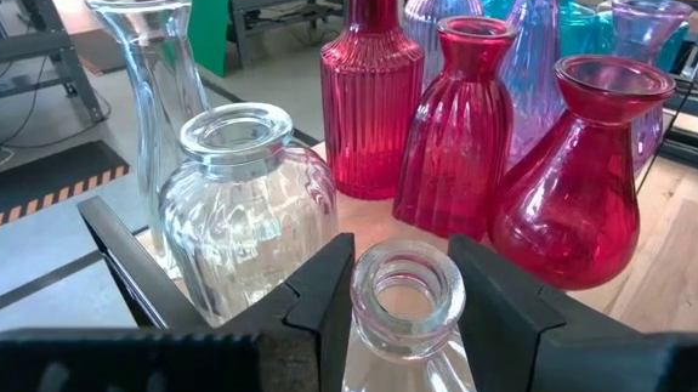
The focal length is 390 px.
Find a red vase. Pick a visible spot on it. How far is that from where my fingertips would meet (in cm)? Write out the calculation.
Where the fingertips would meet: pixel (408, 253), depth ~ 11.0 cm
Red vase: pixel (370, 60), depth ~ 20.6 cm
Forward = object depth - fingertip depth = 20.6 - 11.0 = 9.6 cm
Right of the fingertips ~ -1.0 cm
Down from the fingertips ~ -8.4 cm
Total distance = sqrt(forward**2 + right**2 + down**2) = sqrt(9.6**2 + (-1.0)**2 + (-8.4)**2) = 12.8 cm
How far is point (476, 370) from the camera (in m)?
0.087
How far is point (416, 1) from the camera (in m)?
0.287
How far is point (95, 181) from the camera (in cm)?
197.2
